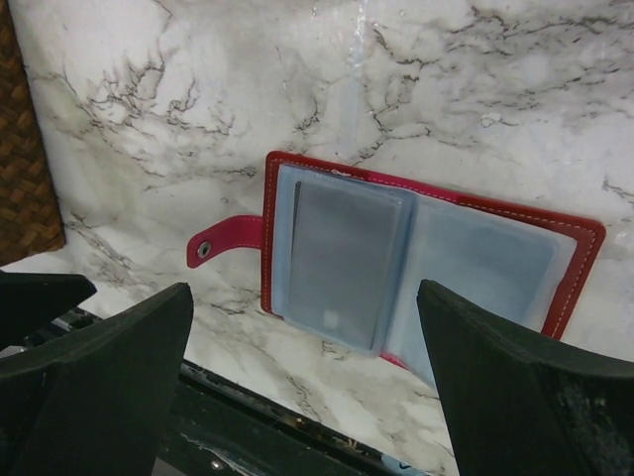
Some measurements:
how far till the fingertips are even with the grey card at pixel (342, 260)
4 cm.
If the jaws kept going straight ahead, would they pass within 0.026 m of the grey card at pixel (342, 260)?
No.
